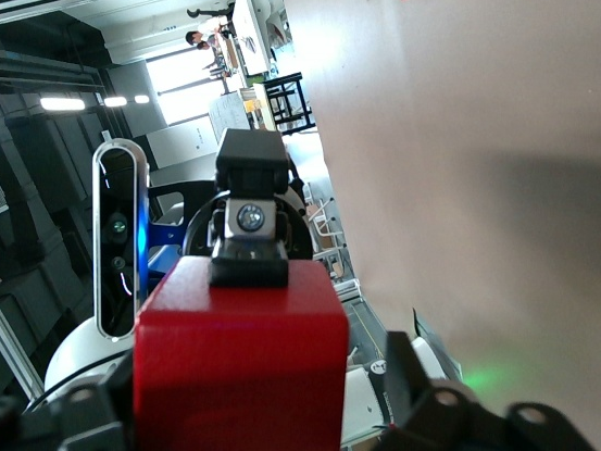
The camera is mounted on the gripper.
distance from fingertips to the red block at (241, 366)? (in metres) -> Estimated at 0.053 metres.
